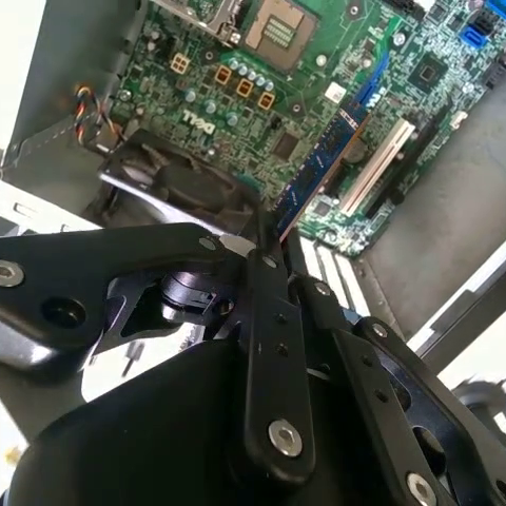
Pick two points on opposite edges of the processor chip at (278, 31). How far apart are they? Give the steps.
Physical span ≈ 4.0 cm
Edge pixels: (255, 19), (305, 46)
Span in the image = √((305 − 255)² + (46 − 19)²) = 57 px
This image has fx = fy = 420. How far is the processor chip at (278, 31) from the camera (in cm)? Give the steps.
Depth = focal length × physical span ÷ span in the image = 420 × 4.0 ÷ 57 = 29.5 cm
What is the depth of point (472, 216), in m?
0.278
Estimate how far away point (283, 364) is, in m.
0.078
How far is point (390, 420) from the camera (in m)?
0.075
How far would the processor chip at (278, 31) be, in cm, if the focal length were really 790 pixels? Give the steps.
Depth = focal length × physical span ÷ span in the image = 790 × 4.0 ÷ 57 = 55.4 cm
